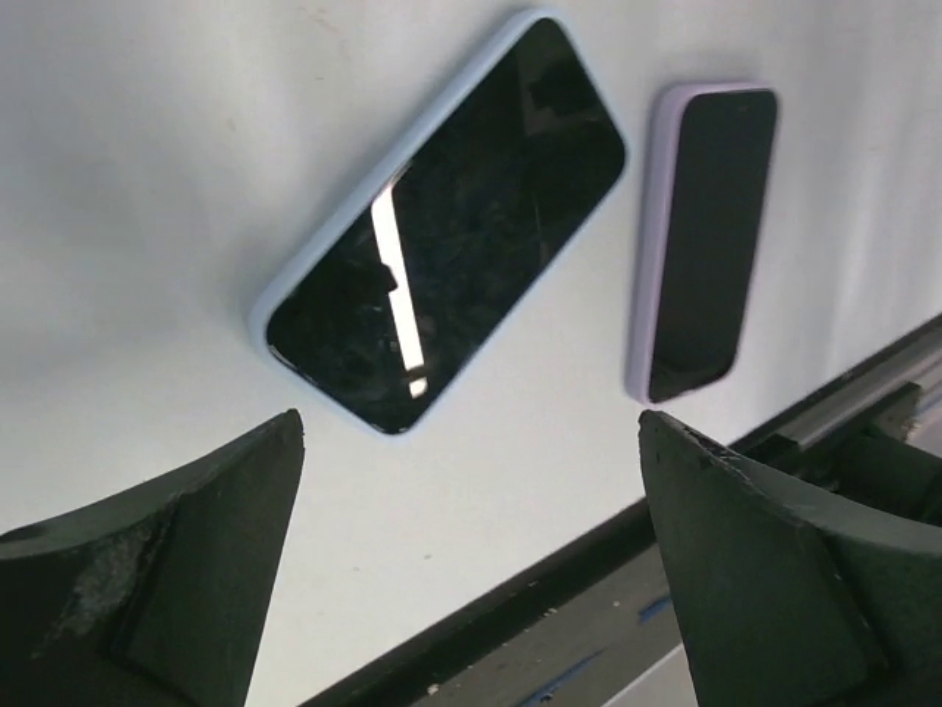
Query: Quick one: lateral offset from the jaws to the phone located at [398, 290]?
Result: left: 24 millimetres
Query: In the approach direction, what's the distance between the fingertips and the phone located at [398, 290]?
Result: 59 millimetres
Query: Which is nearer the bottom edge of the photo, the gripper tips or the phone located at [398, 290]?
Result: the gripper tips
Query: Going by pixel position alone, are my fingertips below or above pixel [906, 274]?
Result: below
